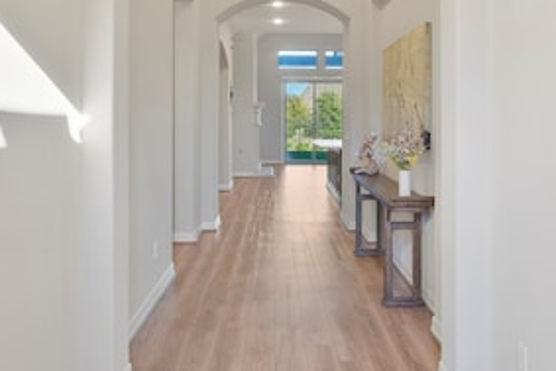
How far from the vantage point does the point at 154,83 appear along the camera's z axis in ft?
13.9

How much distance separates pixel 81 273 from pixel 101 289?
113 millimetres

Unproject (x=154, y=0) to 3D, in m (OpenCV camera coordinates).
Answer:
(-0.89, -1.34, 4.07)

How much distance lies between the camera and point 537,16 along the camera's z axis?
7.05 ft

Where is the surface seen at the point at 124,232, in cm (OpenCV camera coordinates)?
(-74, 22, 287)

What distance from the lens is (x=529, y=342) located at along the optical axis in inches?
91.6

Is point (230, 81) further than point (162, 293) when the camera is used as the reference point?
Yes

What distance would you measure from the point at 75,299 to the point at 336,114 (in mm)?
14066

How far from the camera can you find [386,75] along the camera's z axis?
5286 millimetres

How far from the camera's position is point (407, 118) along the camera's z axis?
4.51 metres

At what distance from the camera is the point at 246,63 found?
13.1 metres

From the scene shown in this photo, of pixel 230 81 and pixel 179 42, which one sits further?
pixel 230 81

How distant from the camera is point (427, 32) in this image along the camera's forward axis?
3.89 metres

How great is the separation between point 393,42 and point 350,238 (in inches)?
92.6

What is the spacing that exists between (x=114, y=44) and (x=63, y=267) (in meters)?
1.01

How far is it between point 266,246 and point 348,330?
246 centimetres

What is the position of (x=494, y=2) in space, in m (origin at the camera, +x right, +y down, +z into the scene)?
(1.00, -0.84, 2.55)

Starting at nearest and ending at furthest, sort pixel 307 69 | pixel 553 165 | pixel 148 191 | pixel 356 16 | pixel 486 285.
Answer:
pixel 553 165, pixel 486 285, pixel 148 191, pixel 356 16, pixel 307 69

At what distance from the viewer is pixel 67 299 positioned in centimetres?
257

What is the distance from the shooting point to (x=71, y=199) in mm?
2553

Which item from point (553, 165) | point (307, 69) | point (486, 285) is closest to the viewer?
point (553, 165)

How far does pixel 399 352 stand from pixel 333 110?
13.1 meters

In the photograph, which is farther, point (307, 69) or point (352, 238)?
point (307, 69)
